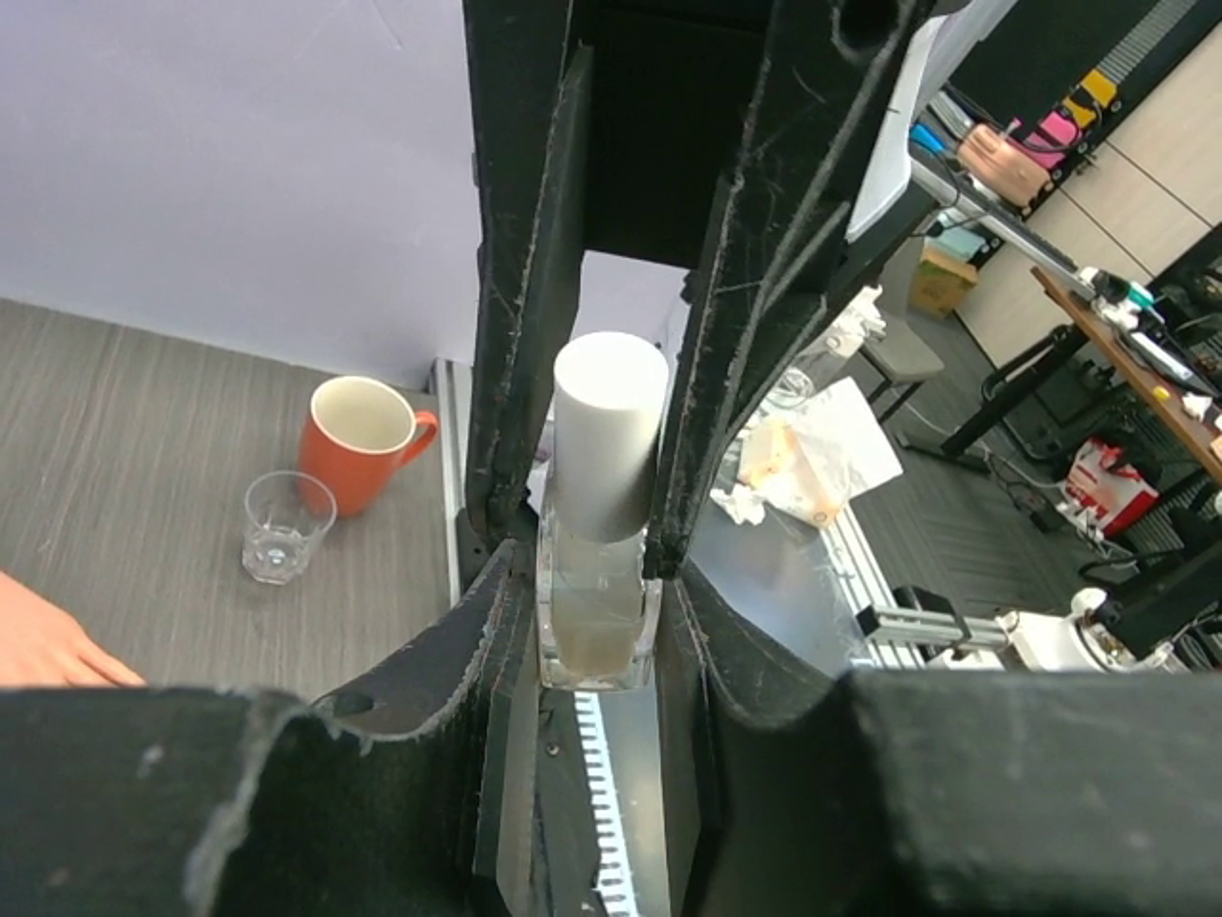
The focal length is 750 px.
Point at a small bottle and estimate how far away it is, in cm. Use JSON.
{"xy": [596, 606], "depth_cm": 12.3}
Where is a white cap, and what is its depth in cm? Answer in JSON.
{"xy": [613, 373], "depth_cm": 9.9}
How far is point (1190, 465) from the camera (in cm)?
329.2
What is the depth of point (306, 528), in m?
0.61
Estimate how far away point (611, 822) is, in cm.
58.1
